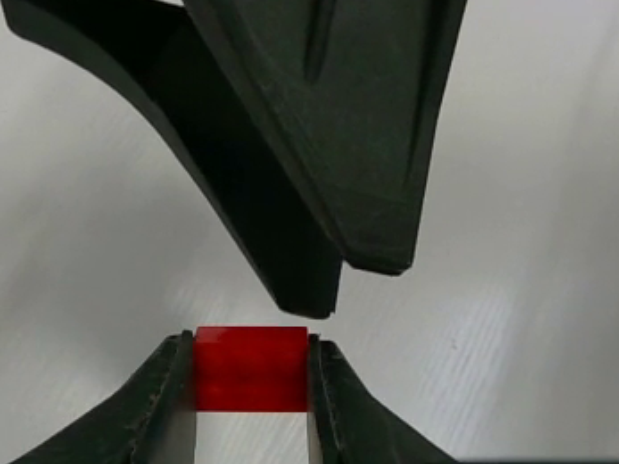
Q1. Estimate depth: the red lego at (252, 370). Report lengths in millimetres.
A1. 139 millimetres from the camera.

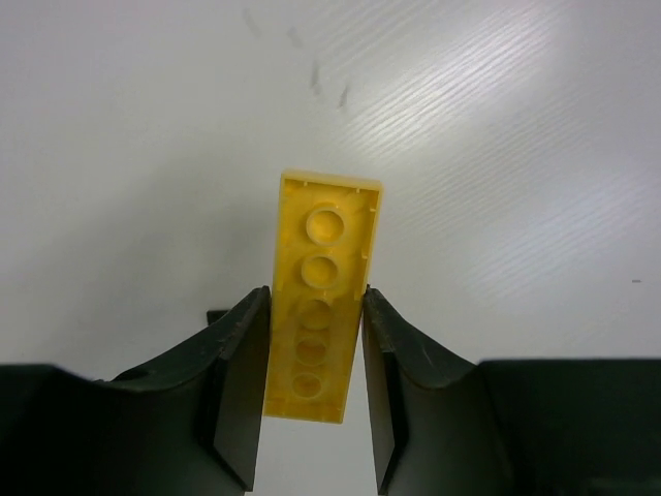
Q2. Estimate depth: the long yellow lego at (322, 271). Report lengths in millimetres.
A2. 132 millimetres from the camera.

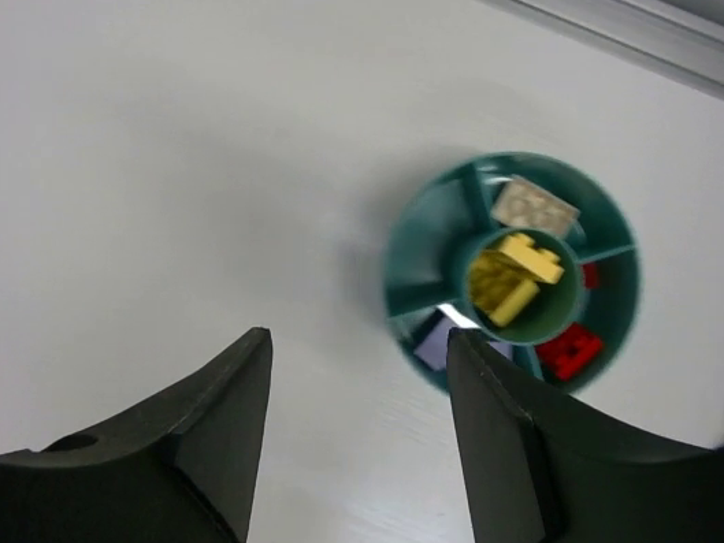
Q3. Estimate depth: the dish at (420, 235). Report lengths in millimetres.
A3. 375 millimetres from the camera.

